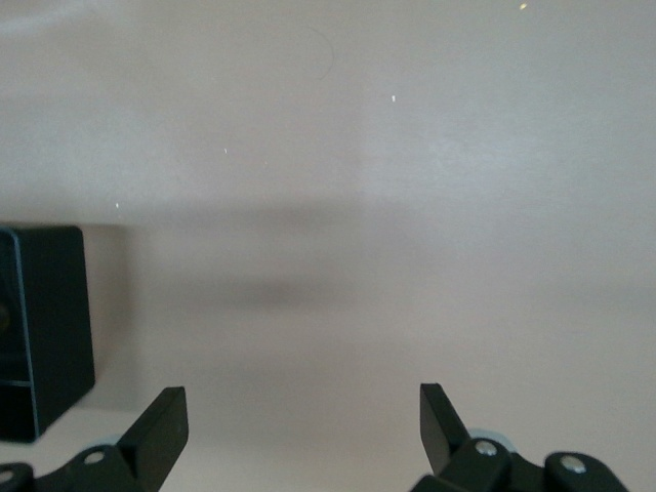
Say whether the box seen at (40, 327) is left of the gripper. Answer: yes
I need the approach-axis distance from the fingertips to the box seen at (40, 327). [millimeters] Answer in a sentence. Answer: The approach depth from the fingertips to the box seen at (40, 327) is about 257 mm.
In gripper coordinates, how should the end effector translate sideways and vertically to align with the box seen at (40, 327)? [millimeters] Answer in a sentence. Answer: The alignment correction needed for the box seen at (40, 327) in the gripper frame is 299 mm to the left and 56 mm down.
